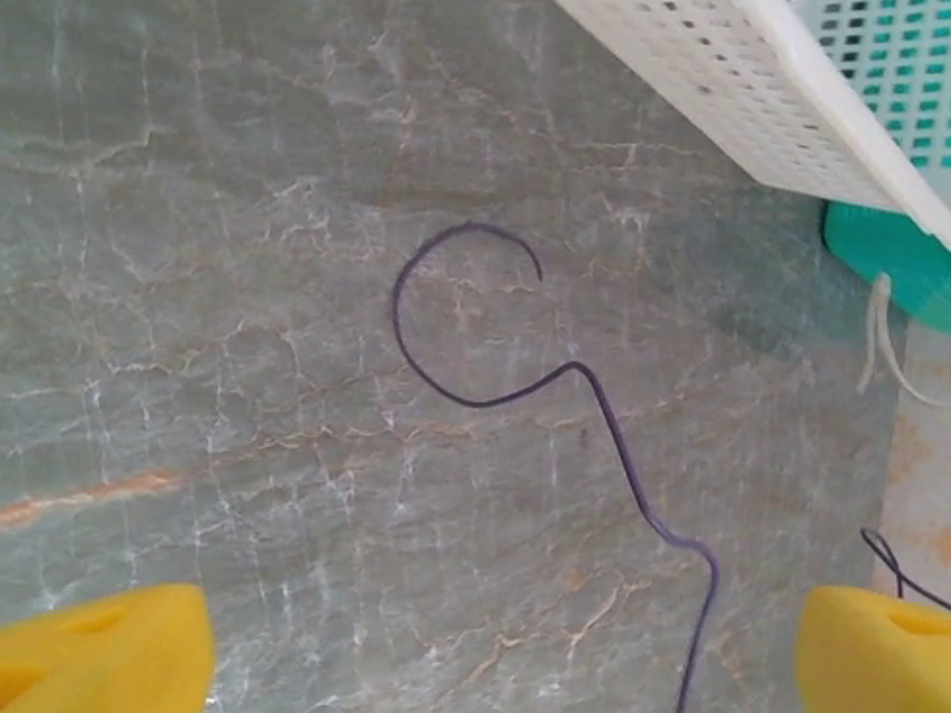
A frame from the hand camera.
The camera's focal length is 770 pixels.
Question: Exercise: find the lateral displacement from the fingertips to the white basket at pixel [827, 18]. Roughly is fine.
Answer: right 7 inches

Question: How far is it, along the gripper's heading, from the fingertips to the white basket? Roughly is fine.
Answer: 15 inches

